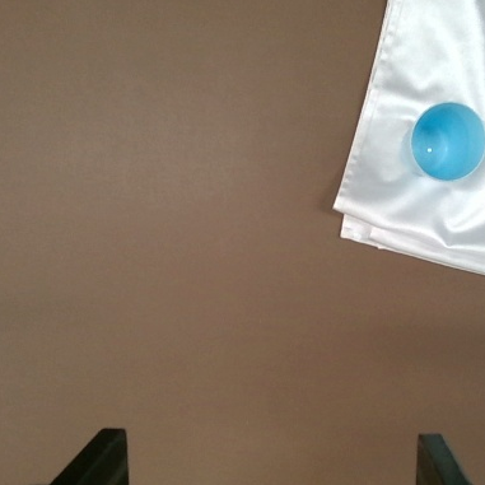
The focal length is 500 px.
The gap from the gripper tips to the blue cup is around 41.1cm.
